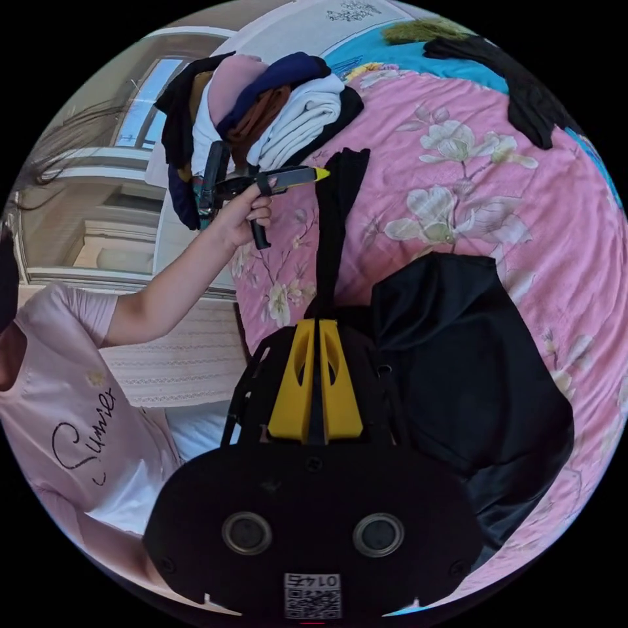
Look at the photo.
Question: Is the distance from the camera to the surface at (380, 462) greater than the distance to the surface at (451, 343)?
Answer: No

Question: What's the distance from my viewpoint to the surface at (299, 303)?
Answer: 34.0 cm

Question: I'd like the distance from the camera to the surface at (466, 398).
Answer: 15.1 cm

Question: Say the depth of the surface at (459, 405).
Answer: 15.5 cm

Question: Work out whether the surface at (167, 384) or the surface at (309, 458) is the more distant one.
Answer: The surface at (167, 384)

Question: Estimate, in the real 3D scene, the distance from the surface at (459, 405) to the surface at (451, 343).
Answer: 7.4 cm

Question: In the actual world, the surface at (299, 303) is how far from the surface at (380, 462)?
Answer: 31.0 cm

